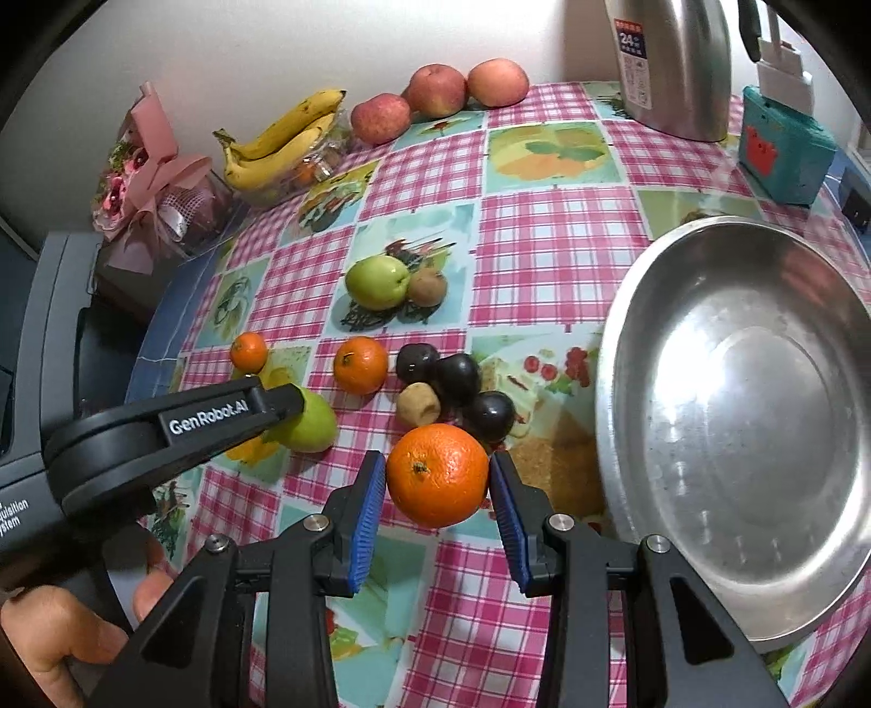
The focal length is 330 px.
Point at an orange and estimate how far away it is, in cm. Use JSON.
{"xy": [436, 468], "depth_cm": 11.0}
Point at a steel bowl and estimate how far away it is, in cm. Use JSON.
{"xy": [679, 419], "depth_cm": 13.6}
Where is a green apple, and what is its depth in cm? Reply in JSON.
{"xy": [376, 281], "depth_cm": 20.9}
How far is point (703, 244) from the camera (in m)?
0.14
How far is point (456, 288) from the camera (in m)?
0.22
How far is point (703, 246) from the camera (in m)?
0.14
